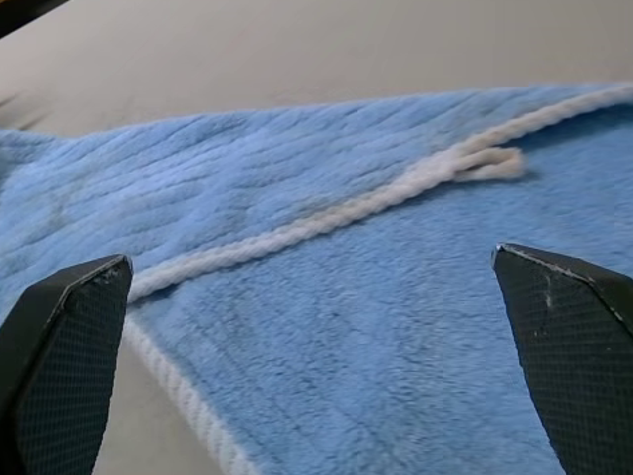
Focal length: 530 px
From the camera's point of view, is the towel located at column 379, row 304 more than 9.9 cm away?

Yes.

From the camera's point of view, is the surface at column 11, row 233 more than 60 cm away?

No.

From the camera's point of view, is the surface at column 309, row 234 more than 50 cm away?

No.

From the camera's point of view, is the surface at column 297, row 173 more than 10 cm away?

Yes.

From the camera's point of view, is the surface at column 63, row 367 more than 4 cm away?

Yes.

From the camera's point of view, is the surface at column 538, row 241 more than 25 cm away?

No.

